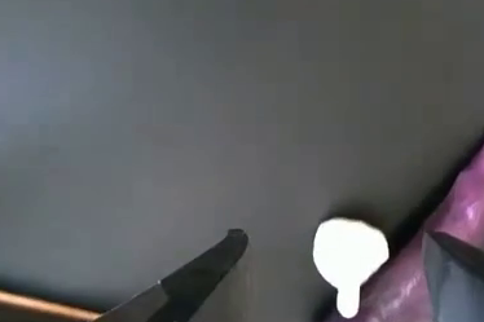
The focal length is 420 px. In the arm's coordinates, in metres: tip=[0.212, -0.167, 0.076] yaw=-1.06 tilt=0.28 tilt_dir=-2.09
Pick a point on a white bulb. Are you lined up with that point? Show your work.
White bulb: pixel (346, 252)
Going straight down, the gripper lands at: (298, 114)
Error right in the picture: about 0.021 m
Error up in the picture: about -0.070 m
Picture right, in the arm's axes = (cos(yaw), sin(yaw)) = (cos(-1.06), sin(-1.06)) = (0.489, -0.872)
Picture up, in the arm's axes = (-sin(yaw), cos(yaw)) = (0.872, 0.489)
Move = error right * picture right + error up * picture up = 0.021 * (0.489, -0.872) + (-0.070) * (0.872, 0.489) = (-0.051, -0.053) m
New position = tip + move = (0.212, -0.167) + (-0.051, -0.053) = (0.161, -0.220) m
Length of the move = sqrt((-0.051)^2 + (-0.053)^2) = 0.074 m
Lined up (within 0.02 m)? 0.074 >= 0.02, so no
